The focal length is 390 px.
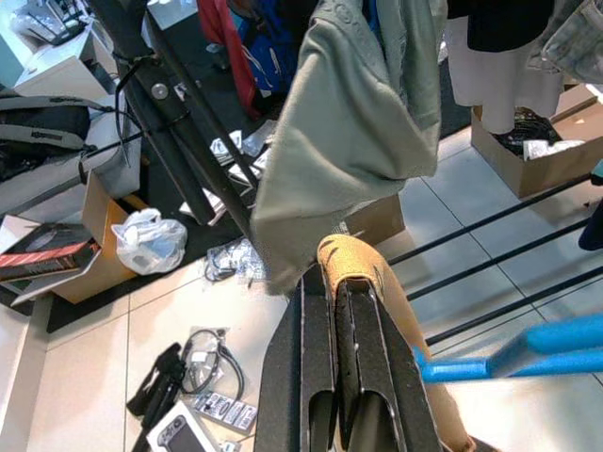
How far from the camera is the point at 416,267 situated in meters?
1.005

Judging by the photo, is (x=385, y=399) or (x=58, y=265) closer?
(x=385, y=399)

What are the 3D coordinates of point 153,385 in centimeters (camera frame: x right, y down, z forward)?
(-40.0, 43.0, 101.5)

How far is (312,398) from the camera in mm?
64

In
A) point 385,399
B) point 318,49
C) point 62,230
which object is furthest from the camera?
point 62,230

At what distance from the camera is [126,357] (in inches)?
44.57

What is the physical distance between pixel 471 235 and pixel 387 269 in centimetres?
97.4

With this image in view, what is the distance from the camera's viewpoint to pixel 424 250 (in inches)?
39.83

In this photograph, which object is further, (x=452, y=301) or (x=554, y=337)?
(x=452, y=301)

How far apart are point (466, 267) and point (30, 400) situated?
1.290 metres

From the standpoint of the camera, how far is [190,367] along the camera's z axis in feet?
3.411

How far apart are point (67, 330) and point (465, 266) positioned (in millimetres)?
1254

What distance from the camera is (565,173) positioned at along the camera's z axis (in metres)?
0.948

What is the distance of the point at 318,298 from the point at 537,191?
108.8 cm

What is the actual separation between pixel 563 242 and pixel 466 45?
60.2 centimetres

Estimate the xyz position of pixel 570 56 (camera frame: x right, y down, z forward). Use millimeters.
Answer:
(288, -182, 410)

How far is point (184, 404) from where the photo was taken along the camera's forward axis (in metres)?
0.956

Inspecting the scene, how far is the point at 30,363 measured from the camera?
1175 millimetres

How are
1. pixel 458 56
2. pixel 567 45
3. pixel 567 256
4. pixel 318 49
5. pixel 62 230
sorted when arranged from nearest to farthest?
pixel 318 49
pixel 567 45
pixel 458 56
pixel 567 256
pixel 62 230

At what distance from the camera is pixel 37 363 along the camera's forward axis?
3.909 feet

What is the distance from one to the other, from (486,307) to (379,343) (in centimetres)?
93.5

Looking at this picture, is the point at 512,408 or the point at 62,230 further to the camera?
the point at 62,230

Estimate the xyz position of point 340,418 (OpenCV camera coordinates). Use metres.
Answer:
(0.007, 0.035, 0.069)
